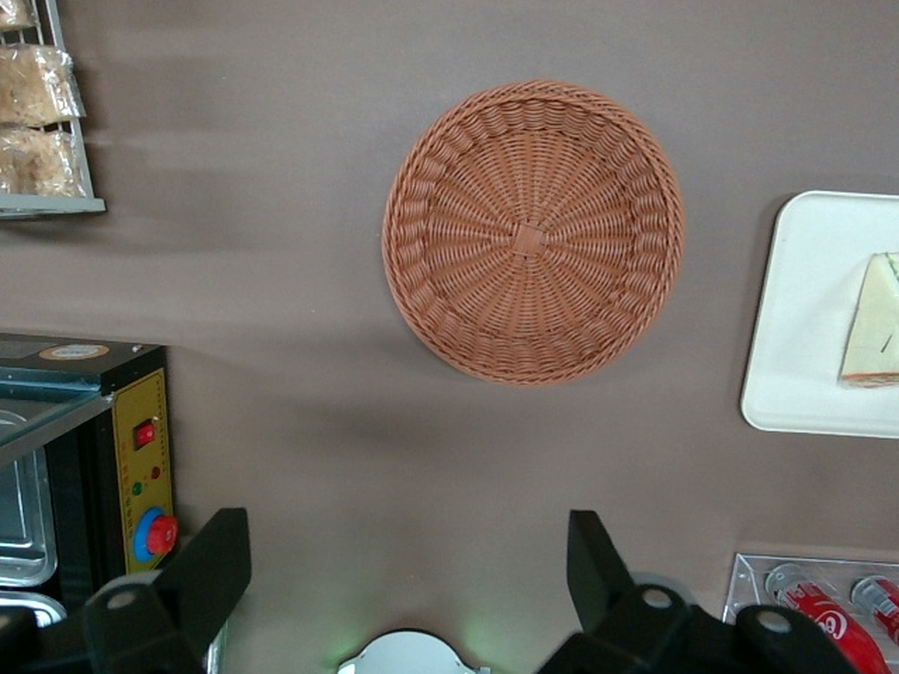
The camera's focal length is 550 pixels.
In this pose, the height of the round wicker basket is 5.9 cm.
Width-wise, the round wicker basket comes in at 28.9 cm.
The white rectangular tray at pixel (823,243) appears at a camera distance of 57.6 cm.
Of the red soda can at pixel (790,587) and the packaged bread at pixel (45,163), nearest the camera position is the packaged bread.
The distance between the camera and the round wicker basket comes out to 57.3 cm.
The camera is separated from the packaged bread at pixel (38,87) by 51.7 cm.
